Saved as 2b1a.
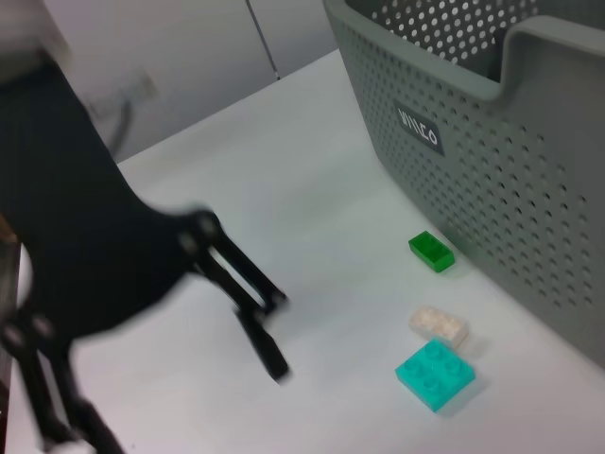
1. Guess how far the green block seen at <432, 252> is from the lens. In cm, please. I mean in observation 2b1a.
Roughly 38.7 centimeters.
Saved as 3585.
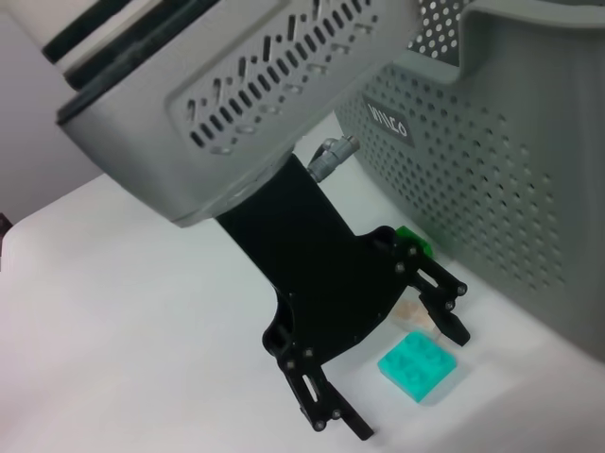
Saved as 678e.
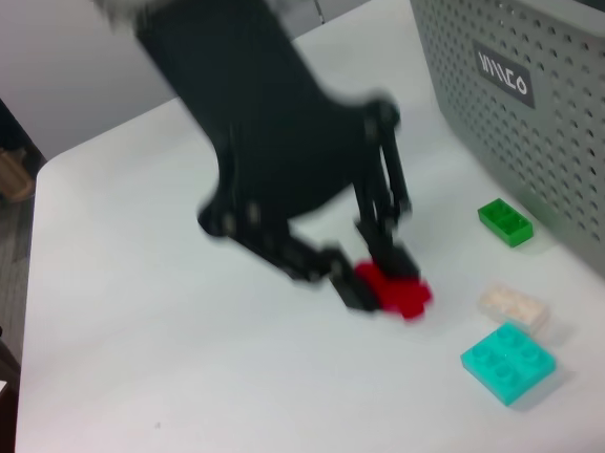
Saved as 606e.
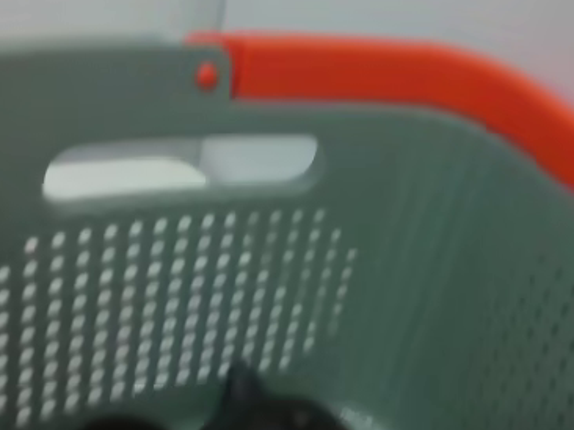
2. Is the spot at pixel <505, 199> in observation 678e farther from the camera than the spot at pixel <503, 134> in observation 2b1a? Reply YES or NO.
YES.
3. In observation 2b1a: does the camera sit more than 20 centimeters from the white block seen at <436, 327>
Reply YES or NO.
YES.
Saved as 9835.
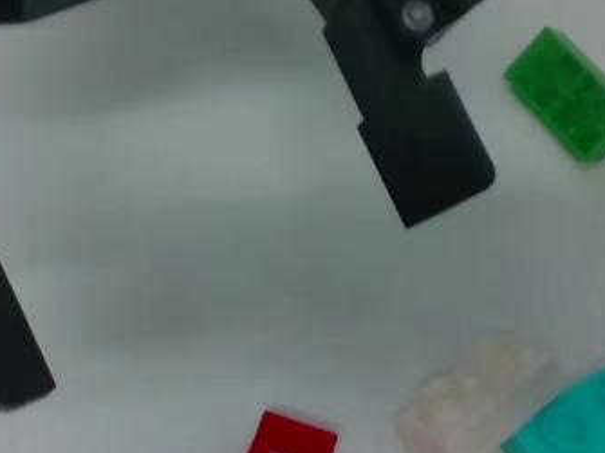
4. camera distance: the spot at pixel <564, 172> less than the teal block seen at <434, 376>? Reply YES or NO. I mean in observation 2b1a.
YES.
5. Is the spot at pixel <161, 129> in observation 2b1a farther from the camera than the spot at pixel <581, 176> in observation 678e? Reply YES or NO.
YES.
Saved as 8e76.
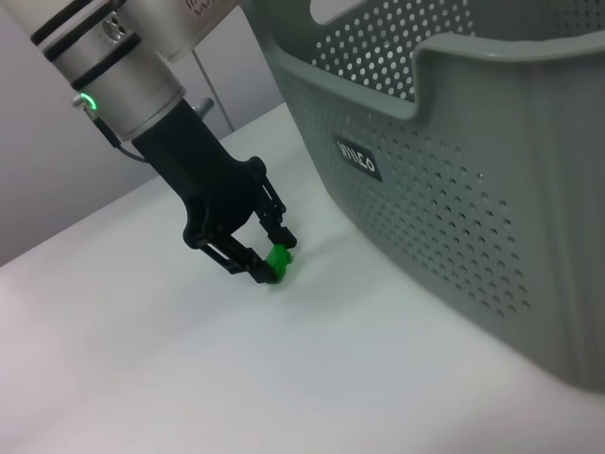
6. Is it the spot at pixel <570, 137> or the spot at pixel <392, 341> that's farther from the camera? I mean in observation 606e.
The spot at pixel <392, 341>.
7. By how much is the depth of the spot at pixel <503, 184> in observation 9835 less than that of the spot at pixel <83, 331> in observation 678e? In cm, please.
18.8 centimeters.
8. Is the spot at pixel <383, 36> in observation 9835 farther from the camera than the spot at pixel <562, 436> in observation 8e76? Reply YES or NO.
NO.
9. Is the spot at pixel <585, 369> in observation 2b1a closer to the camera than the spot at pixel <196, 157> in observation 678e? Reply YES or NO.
YES.
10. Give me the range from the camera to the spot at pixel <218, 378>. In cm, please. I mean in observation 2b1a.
Roughly 38.7 centimeters.
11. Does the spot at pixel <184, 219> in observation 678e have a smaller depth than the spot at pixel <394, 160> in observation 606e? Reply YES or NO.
NO.
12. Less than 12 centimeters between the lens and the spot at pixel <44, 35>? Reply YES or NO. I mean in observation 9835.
NO.
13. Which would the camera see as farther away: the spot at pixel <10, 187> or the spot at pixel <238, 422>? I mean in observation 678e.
The spot at pixel <10, 187>.
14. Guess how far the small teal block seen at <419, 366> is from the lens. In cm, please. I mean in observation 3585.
Roughly 31.7 centimeters.
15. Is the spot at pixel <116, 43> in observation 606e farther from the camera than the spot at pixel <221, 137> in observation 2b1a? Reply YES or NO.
NO.
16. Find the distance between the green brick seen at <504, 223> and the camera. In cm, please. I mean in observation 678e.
Roughly 37.0 centimeters.
